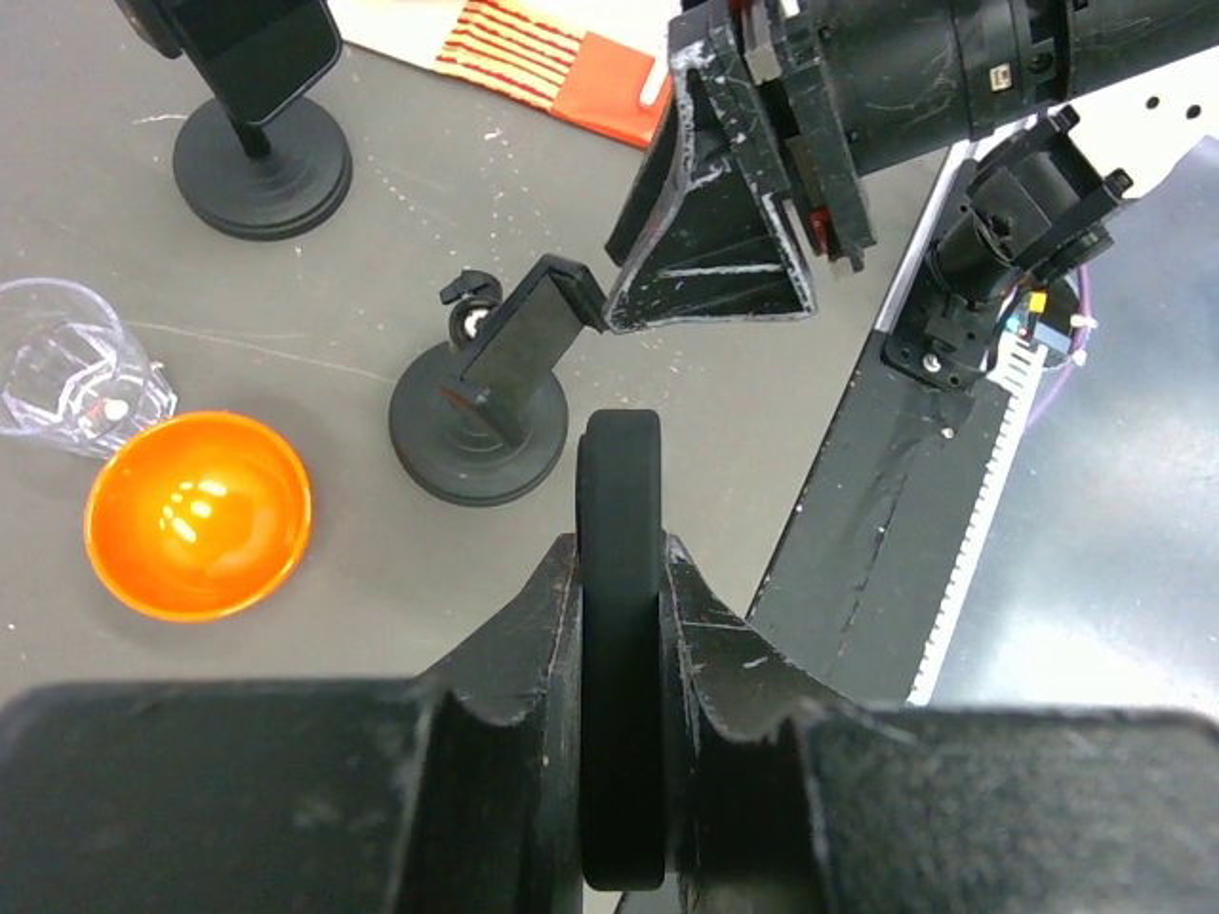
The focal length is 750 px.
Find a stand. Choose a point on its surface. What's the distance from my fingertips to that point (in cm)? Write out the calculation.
Where the fingertips would meet: at (623, 554), depth ~ 14.9 cm
Stand: at (269, 181), depth ~ 48.7 cm
Forward = object depth - fingertip depth = 48.7 - 14.9 = 33.8 cm
Right of the fingertips ~ -23.2 cm
Down from the fingertips ~ -20.2 cm
Distance = sqrt(forward**2 + right**2 + down**2) = sqrt(33.8**2 + (-23.2)**2 + (-20.2)**2) = 45.7 cm
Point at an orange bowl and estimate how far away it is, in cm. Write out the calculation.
Pixel: (200, 509)
Edges: (198, 414), (198, 621)
Size in the image = 621 - 414 = 207 px
Physical size ~ 11.2 cm
Depth = focal length * physical size / size in the image = 750 * 11.2 / 207 = 40.6 cm
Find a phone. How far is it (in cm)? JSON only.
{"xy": [259, 52], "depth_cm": 37.3}
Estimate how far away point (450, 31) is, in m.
0.551
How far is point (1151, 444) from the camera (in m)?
0.554
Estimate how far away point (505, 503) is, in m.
0.474
